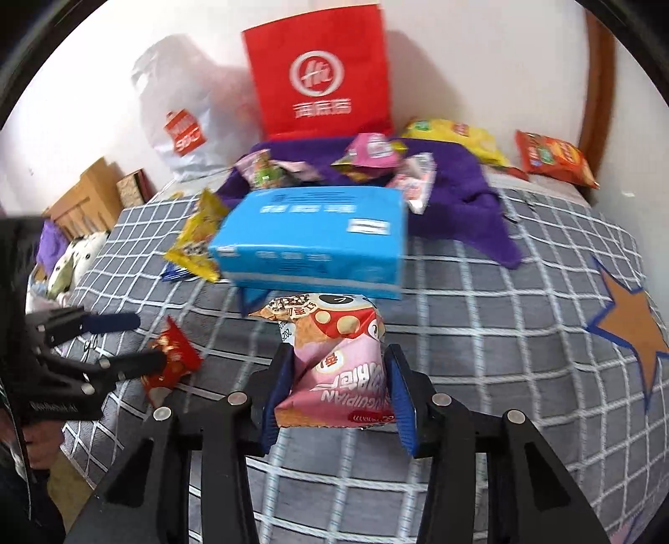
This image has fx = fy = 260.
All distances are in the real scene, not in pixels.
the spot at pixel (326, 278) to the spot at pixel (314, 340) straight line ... 0.092 meters
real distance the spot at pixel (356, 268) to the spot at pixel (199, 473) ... 0.192 meters
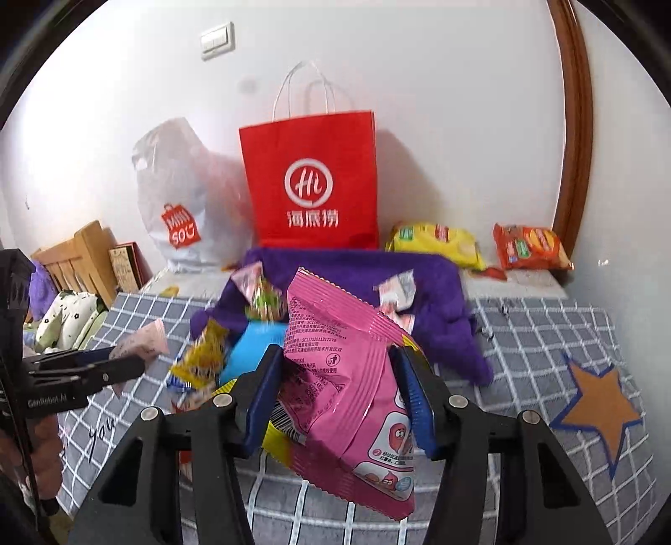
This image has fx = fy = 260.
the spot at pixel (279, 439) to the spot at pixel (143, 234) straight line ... 0.879 meters
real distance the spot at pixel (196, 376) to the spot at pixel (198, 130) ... 0.547 meters
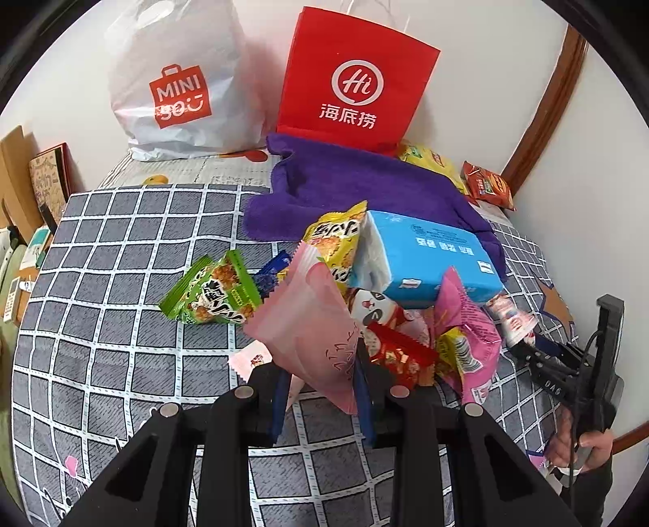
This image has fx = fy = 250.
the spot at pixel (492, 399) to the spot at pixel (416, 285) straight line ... 0.153 meters
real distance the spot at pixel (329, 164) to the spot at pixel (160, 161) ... 0.291 meters
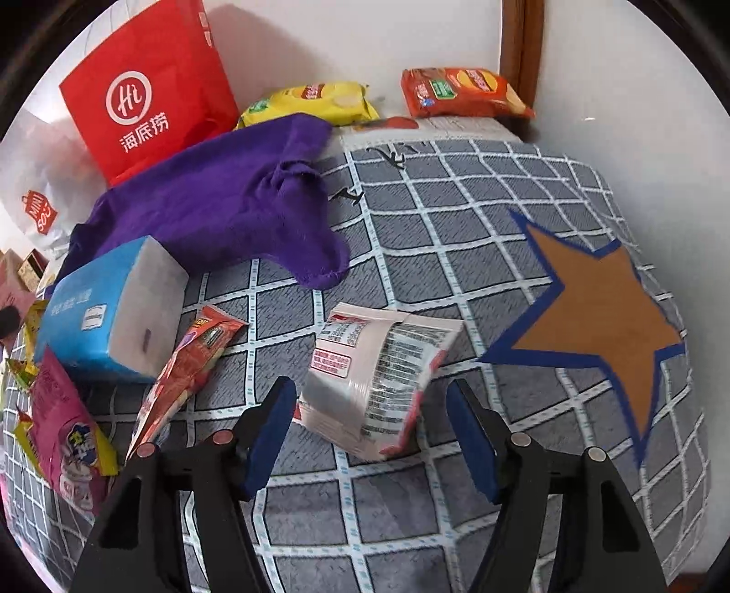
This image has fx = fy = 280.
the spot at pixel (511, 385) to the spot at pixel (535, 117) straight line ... 0.495 meters
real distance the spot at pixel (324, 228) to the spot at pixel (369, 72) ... 0.366 meters
